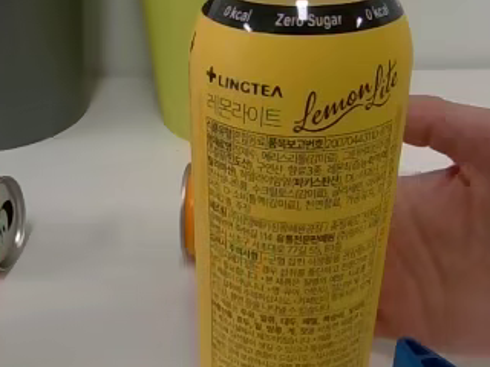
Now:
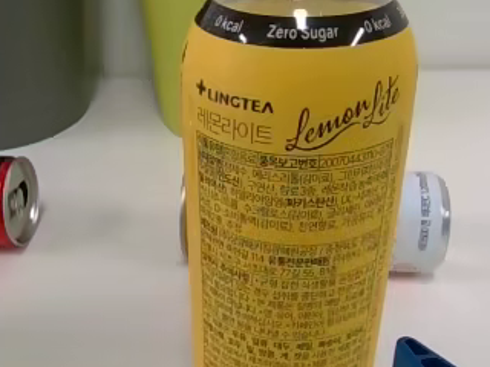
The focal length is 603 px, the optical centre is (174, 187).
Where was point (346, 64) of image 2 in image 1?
[350, 49]
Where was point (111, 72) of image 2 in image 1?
[110, 72]
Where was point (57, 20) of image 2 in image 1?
[57, 18]
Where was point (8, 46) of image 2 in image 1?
[10, 44]
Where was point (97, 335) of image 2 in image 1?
[104, 323]
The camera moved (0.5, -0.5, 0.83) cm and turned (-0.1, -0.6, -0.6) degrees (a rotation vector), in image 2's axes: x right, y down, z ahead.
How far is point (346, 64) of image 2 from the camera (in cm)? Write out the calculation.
Same point in image 1: (350, 49)
Lens distortion: small
With the camera's turn undone = (350, 49) rotated by (0.1, 0.6, 0.6) degrees = (358, 49)
Parallax in y = 49 − 64 = -15 px
Pixels from centre = 49 − 187 = -138 px
Depth = (focal length × move down − pixels from centre × move ahead) ÷ parallax = (603 × (-0.5) − (-138) × 0.83) ÷ (-15) = (-301.5 − (-114.54)) ÷ (-15) = -186.96 ÷ (-15) = 12.5 cm
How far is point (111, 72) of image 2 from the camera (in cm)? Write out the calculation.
Same point in image 1: (110, 72)
Lens distortion: small
With the camera's turn undone = (110, 72) rotated by (0.1, 0.6, 0.6) degrees = (118, 70)
Parallax in x = 118 − 111 = 7 px, too small to triangulate
Estimated depth ≈ 59.3 cm
